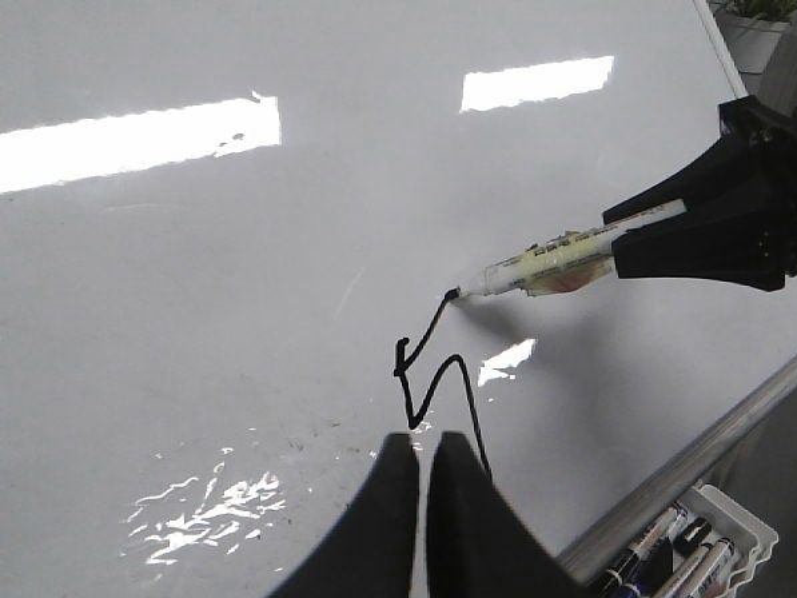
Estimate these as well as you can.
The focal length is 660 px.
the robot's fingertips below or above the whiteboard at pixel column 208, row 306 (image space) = below
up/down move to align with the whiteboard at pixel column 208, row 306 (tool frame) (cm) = 2.7 down
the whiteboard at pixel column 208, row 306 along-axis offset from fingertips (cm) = 15.3
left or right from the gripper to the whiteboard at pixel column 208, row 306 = left
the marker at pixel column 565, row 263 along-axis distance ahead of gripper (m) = 0.200
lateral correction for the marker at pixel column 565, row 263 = right
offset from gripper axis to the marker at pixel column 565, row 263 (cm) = 6.9 right, 2.5 down
